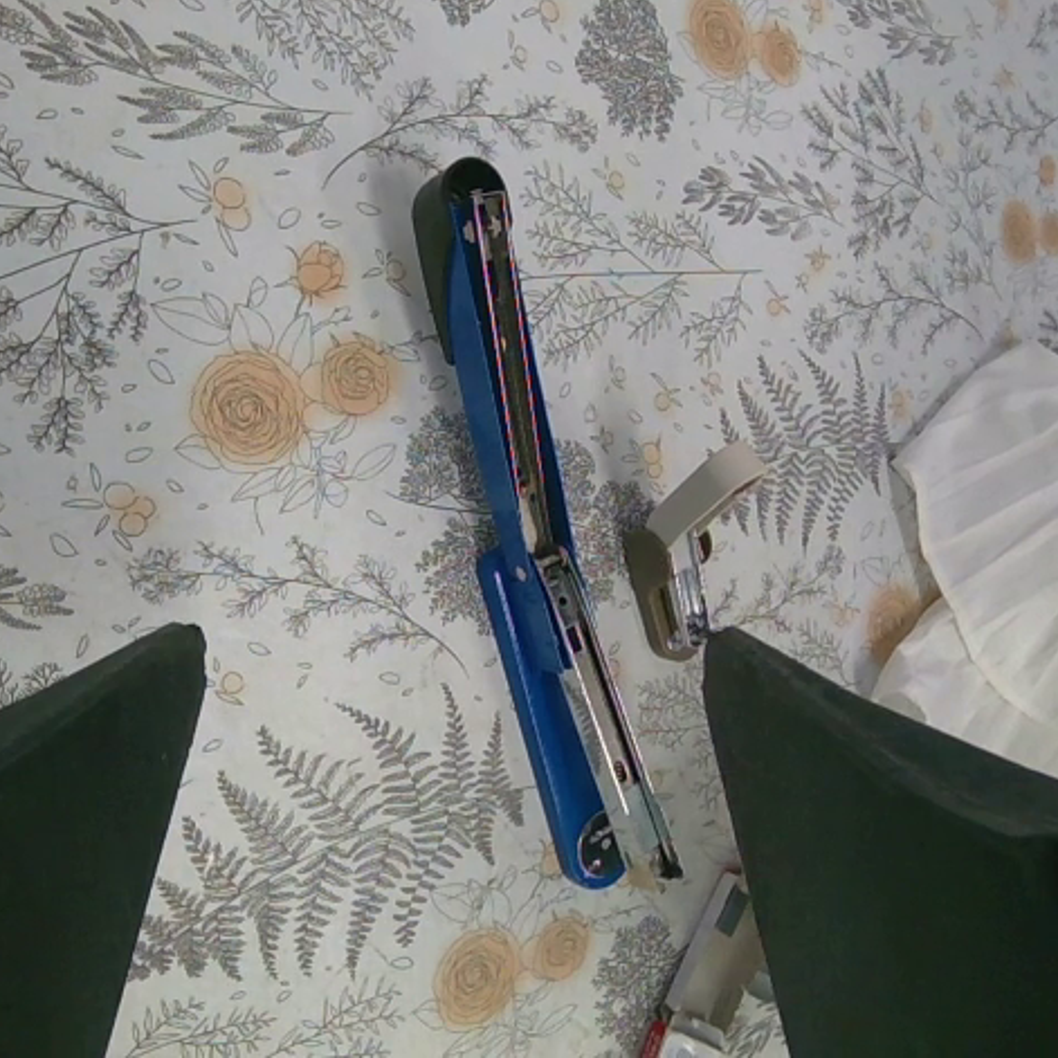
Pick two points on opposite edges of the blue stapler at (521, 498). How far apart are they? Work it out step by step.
Physical size ≈ 28.4 cm
Endpoints: (438, 175), (619, 876)
Apparent size = √((619 - 438)² + (876 - 175)²) = 724 px
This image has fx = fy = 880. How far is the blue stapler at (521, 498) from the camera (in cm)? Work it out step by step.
Distance = focal length · physical size / apparent size = 880 · 28.4 / 724 = 34.5 cm
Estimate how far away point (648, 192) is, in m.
0.382
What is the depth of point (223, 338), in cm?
29.0
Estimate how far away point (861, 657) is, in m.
0.462
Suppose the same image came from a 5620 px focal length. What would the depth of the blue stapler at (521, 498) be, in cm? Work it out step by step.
Distance = focal length · physical size / apparent size = 5620 · 28.4 / 724 = 220.5 cm
